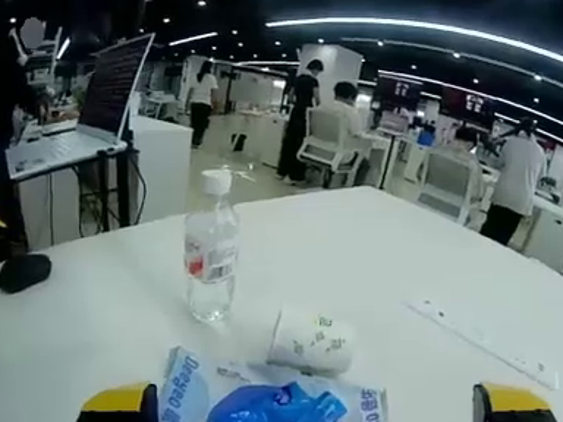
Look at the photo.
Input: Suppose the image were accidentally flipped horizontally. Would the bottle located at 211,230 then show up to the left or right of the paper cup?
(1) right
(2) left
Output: 1
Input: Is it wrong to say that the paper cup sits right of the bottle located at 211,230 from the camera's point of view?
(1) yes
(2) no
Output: 2
